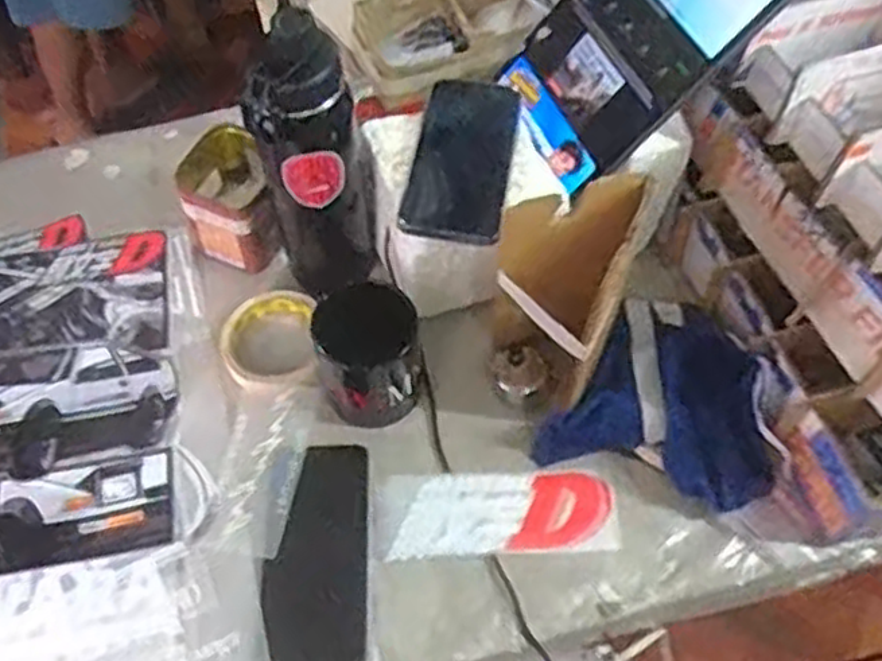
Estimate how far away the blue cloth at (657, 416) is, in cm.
68.1
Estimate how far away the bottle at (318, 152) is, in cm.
71.4
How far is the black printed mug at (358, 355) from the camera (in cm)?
68.8
